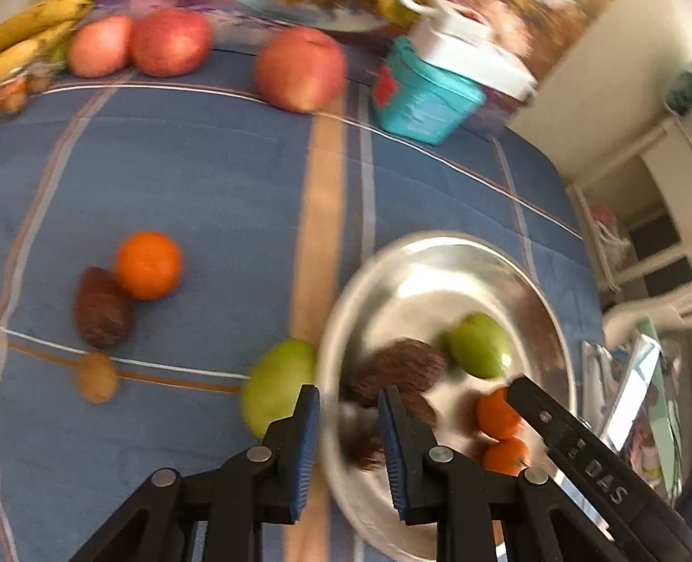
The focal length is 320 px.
**closer one? the spot at pixel (220, 406) / the spot at pixel (197, 511)**
spot at pixel (197, 511)

**Estimate the camera's range to the small brown kiwi at (97, 377). Measure in centimeters.**
11.1

**Which is at less depth: the dark brown fruit at (102, 307) or the spot at pixel (589, 220)?**
dark brown fruit at (102, 307)

**Along the viewing direction, how far away is the spot at pixel (583, 113) in centimeters?**
34.5

